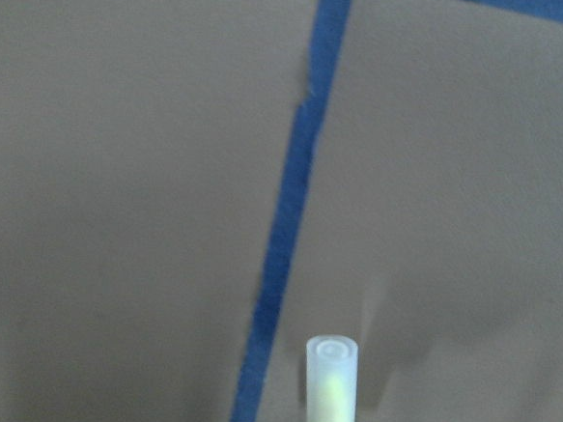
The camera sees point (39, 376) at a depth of 22 cm.
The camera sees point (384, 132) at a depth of 18 cm.
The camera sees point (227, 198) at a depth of 20 cm.
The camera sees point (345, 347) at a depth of 16 cm.
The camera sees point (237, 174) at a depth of 19 cm.
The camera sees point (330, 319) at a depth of 20 cm.
